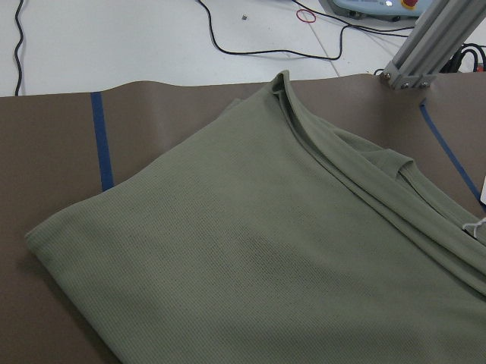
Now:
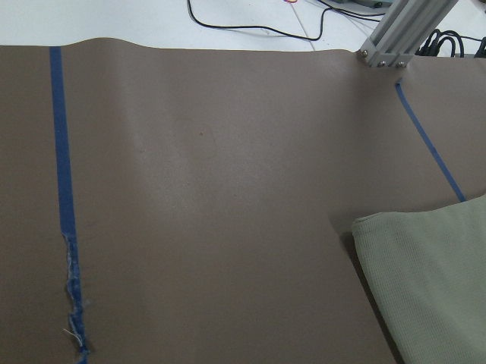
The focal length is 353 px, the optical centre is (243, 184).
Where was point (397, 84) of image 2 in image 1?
[421, 105]
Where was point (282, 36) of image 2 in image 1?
[302, 58]
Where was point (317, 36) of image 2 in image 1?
[337, 55]
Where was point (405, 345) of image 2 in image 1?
out of view
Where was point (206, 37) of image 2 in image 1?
[230, 65]
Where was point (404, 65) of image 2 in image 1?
[427, 85]
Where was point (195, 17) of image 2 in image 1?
[218, 45]
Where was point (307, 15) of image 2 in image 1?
[326, 34]
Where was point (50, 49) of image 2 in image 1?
[91, 95]
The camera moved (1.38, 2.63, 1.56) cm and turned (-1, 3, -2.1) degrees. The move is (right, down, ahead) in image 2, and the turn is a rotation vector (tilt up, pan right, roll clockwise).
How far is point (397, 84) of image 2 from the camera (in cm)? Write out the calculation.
Same point in image 1: (421, 105)
Lens distortion: small
Without the rotation = (421, 105) rotated by (1, -3, 2.1) degrees = (402, 107)
Parallax in y = 107 − 84 = 23 px
Pixels from centre = 107 − 184 = -77 px
Depth = (focal length × move down − pixels from centre × move ahead) ÷ parallax = (353 × 2.63 − (-77) × 1.56) ÷ 23 = (928.39 − (-120.12)) ÷ 23 = 1048.51 ÷ 23 = 45.6 cm
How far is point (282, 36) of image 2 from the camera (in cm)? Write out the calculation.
Same point in image 1: (302, 58)
Lens distortion: small
Without the rotation = (302, 58) rotated by (1, -3, 2.1) degrees = (288, 54)
Parallax in y = 54 − 36 = 18 px
Pixels from centre = 54 − 184 = -130 px
Depth = (focal length × move down − pixels from centre × move ahead) ÷ parallax = (353 × 2.63 − (-130) × 1.56) ÷ 18 = (928.39 − (-202.8)) ÷ 18 = 1131.19 ÷ 18 = 62.8 cm
